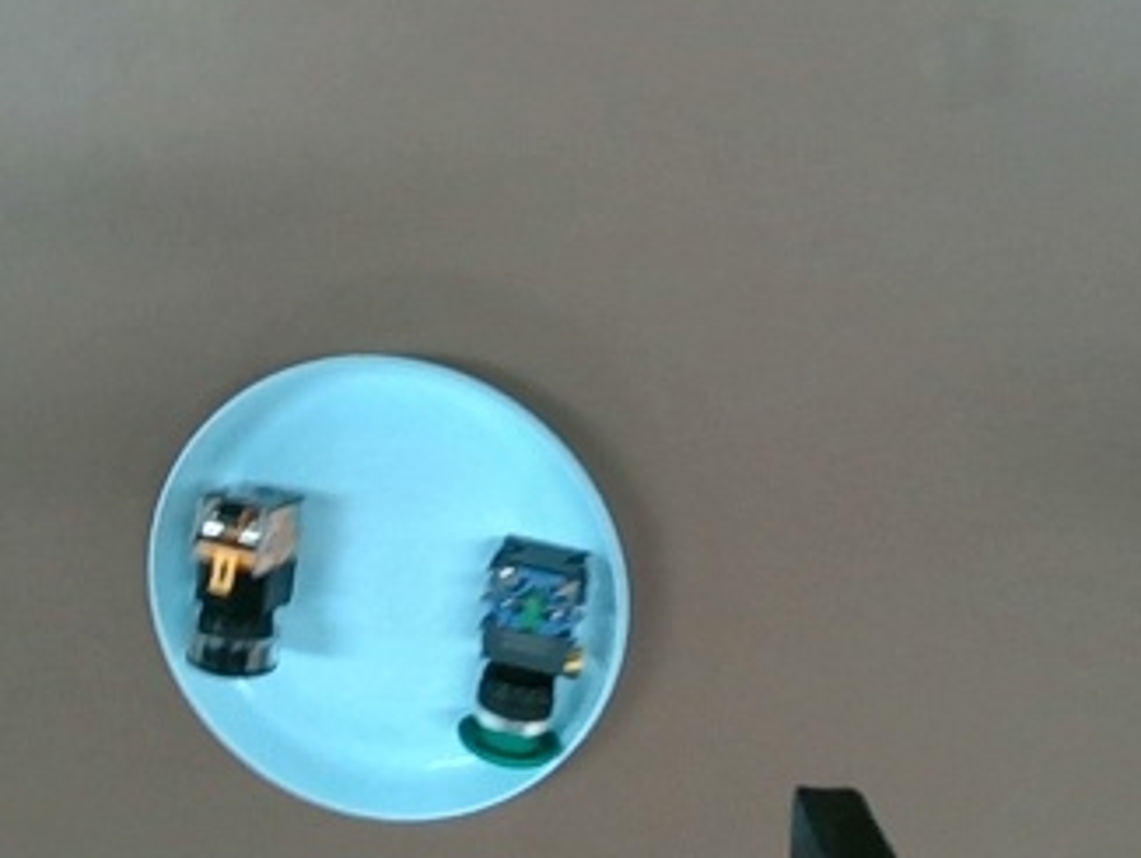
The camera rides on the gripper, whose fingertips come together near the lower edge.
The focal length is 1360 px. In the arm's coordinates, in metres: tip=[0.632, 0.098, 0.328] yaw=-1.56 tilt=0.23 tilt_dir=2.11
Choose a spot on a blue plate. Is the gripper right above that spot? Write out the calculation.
Blue plate: at (418, 464)
Going straight down, the gripper lands at: (641, 302)
Offset right in the picture ≈ -0.082 m
Offset up in the picture ≈ -0.062 m
Picture right, in the arm's axes = (cos(yaw), sin(yaw)) = (cos(-1.56), sin(-1.56)) = (0.011, -1.000)
Picture up, in the arm's axes = (-sin(yaw), cos(yaw)) = (1.000, 0.011)
Move = offset right * picture right + offset up * picture up = -0.082 * (0.011, -1.000) + (-0.062) * (1.000, 0.011) = (-0.063, 0.081) m
New position = tip + move = (0.632, 0.098) + (-0.063, 0.081) = (0.569, 0.179) m
Length of the move = sqrt((-0.063)^2 + 0.081^2) = 0.103 m
Lined up (within 0.02 m)? 0.103 >= 0.02, so no
